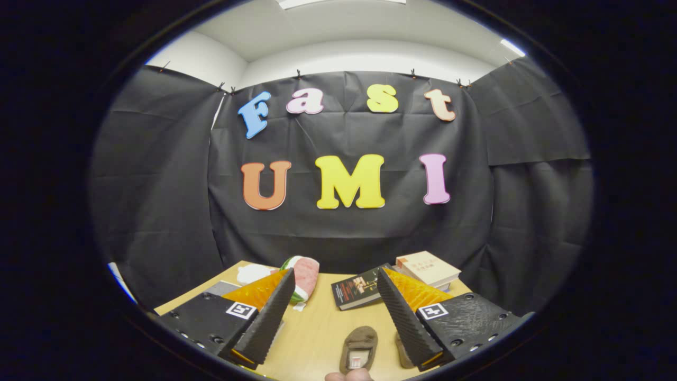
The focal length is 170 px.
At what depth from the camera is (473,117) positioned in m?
0.79

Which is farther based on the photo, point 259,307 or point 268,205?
point 268,205

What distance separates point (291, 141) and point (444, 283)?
3.512 ft

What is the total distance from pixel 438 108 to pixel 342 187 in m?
0.85

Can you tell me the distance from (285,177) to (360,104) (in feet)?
2.13

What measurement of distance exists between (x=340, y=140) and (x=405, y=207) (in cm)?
52.7

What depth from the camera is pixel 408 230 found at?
0.83 m

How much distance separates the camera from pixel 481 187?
0.79 m

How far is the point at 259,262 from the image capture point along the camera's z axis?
2.903 feet

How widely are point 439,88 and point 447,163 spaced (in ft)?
2.19

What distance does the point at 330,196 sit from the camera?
34.75 inches

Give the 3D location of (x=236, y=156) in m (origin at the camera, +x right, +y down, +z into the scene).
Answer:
(-0.706, -0.282, 0.942)

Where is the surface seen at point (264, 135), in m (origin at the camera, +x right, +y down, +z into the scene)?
(-0.499, -0.417, 0.934)

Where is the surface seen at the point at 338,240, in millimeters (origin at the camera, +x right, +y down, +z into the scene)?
(-27, 281, 859)

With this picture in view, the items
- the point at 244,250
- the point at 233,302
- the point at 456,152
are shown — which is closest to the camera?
the point at 233,302

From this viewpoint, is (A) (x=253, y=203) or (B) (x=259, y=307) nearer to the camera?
(B) (x=259, y=307)

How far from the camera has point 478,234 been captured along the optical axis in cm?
78.3

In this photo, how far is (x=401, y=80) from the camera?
33.20 inches

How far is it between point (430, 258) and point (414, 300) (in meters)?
0.66

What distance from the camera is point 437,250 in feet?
2.70

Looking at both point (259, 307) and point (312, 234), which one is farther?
point (312, 234)

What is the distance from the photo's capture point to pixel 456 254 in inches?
31.62

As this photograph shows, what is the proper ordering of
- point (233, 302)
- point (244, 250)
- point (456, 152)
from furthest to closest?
1. point (244, 250)
2. point (456, 152)
3. point (233, 302)
